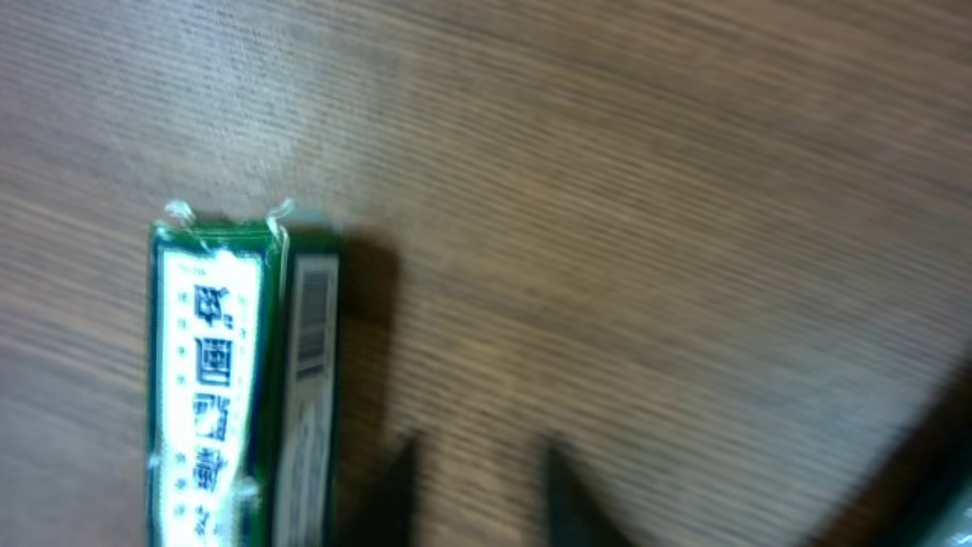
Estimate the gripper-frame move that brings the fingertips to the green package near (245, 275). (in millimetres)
left: 43 / up: 33 / forward: 10
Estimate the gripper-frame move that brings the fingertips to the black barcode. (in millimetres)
left: 36 / up: 19 / forward: 18
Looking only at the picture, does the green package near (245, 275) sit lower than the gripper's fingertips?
no
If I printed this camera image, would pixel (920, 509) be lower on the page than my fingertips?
yes
